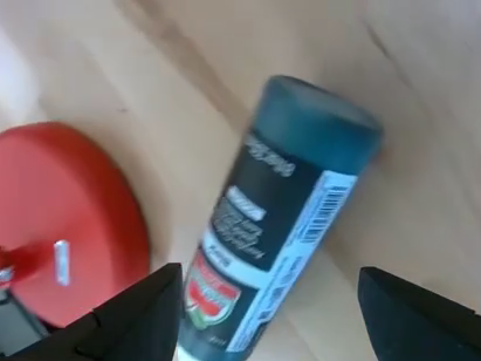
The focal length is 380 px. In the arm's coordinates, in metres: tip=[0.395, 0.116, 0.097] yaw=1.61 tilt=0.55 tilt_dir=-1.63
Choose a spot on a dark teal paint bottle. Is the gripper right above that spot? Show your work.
Dark teal paint bottle: at (268, 223)
Where the gripper would land: (330, 229)
Offset right in the picture: about -0.020 m
Offset up in the picture: about 0.004 m
Picture right, in the arm's axes = (cos(yaw), sin(yaw)) = (cos(1.61), sin(1.61)) = (-0.039, 0.999)
Picture up, in the arm's axes = (-sin(yaw), cos(yaw)) = (-0.999, -0.039)
Move = offset right * picture right + offset up * picture up = -0.020 * (-0.039, 0.999) + 0.004 * (-0.999, -0.039) = (-0.003, -0.020) m
Target = tip + move = (0.395, 0.116) + (-0.003, -0.020) = (0.392, 0.096) m
Length of the move = sqrt((-0.003)^2 + (-0.020)^2) = 0.02022 m
Lined up (within 0.02 m)? 0.02022 >= 0.02, so no
